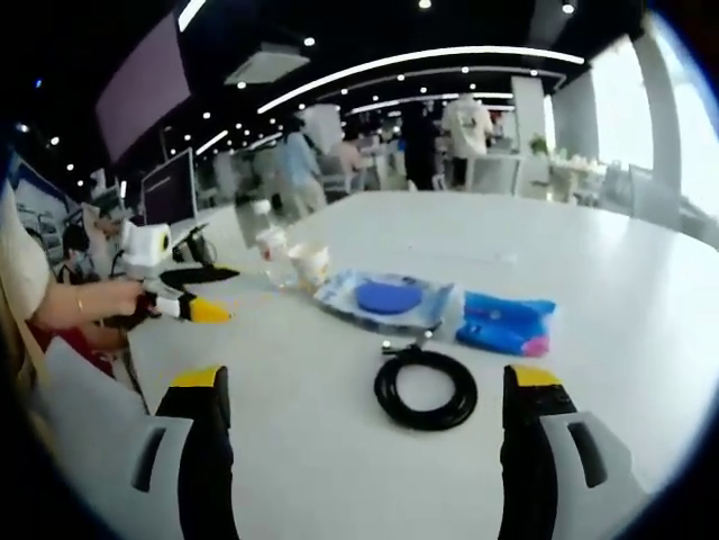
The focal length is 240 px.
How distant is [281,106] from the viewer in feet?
12.866

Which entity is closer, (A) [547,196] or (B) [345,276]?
(B) [345,276]

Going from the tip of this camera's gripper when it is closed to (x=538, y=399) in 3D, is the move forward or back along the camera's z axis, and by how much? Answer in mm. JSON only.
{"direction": "back", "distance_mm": 67}

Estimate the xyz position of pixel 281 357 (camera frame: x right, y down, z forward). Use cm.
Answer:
(-11.3, 12.5, 29.7)

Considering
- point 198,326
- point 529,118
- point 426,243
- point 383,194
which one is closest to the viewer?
point 198,326

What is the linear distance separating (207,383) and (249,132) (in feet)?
17.978

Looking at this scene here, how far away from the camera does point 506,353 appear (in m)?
0.240

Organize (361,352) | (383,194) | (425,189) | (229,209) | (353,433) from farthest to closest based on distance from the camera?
(425,189) > (229,209) > (383,194) > (361,352) > (353,433)

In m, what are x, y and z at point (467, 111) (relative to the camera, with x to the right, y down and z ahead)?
(1.087, -1.611, 1.951)

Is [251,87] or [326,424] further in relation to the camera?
[251,87]

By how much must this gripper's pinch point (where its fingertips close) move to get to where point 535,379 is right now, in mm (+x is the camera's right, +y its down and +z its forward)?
(60, -8, -55)

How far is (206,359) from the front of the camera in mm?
298

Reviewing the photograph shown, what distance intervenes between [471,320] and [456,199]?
703 mm

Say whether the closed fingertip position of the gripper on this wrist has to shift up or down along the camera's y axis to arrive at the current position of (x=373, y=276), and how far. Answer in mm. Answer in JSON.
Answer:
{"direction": "up", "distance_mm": 36}

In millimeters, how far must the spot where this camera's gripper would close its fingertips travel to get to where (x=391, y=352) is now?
150

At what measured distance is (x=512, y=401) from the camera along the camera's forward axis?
6.8 cm

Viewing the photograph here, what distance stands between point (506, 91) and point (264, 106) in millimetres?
5290

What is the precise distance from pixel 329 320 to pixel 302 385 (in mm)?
122

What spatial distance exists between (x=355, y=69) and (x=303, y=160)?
227.4 centimetres

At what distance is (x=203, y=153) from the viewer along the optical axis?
378.6cm

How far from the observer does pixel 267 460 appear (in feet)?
0.536

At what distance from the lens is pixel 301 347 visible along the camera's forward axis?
1.022 feet

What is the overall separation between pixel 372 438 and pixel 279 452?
3.78 inches

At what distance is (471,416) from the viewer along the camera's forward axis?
183 millimetres

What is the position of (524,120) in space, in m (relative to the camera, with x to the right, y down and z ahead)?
(3.466, -3.138, 3.592)

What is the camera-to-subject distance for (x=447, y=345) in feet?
0.902
